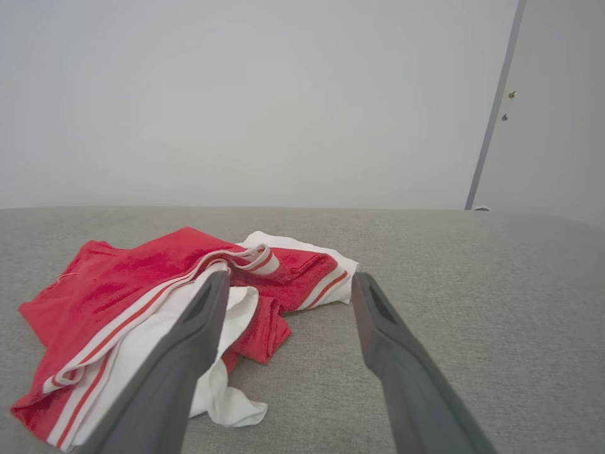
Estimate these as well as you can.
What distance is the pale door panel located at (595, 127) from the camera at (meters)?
0.575 m
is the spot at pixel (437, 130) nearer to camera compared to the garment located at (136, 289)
no
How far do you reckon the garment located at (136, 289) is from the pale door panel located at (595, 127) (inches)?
30.4 in
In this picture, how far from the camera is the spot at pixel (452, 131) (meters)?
0.555 m
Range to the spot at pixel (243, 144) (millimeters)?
592 mm
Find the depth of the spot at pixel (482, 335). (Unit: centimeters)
23.1 cm
